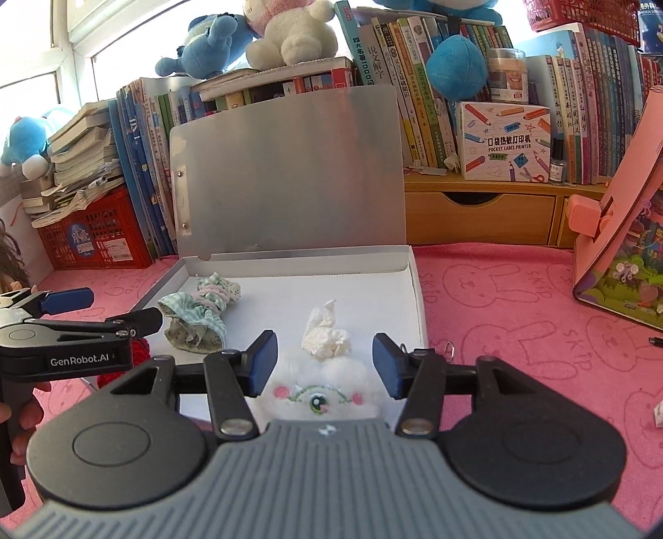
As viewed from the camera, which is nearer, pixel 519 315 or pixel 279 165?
pixel 519 315

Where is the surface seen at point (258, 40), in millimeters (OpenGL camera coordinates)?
(-99, 321, -353)

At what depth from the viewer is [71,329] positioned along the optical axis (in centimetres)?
12.8

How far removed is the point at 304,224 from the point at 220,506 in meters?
0.342

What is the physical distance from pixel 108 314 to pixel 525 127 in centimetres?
58.6

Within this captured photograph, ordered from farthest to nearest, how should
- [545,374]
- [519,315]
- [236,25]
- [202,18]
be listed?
[202,18]
[236,25]
[519,315]
[545,374]

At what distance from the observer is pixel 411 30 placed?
301 mm

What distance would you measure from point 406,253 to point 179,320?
24.1 centimetres

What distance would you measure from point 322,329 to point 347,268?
0.393 feet

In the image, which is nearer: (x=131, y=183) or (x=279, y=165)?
(x=279, y=165)

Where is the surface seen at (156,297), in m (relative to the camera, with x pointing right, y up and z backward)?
(-0.205, -0.040, -0.327)

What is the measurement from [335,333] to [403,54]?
0.347 m

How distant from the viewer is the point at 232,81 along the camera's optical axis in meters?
0.338

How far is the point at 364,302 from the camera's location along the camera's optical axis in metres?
0.302

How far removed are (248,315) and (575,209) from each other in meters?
0.370

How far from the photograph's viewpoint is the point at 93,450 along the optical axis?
3.9 cm

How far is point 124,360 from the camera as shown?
14.0cm

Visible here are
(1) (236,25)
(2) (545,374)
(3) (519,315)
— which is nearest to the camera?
(2) (545,374)

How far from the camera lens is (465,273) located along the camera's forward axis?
12.94 inches

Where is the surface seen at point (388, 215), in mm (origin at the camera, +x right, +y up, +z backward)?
(67, 53, -335)

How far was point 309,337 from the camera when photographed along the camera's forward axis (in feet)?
0.767

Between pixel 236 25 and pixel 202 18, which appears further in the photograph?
pixel 202 18

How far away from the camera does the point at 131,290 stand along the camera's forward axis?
1.305 ft
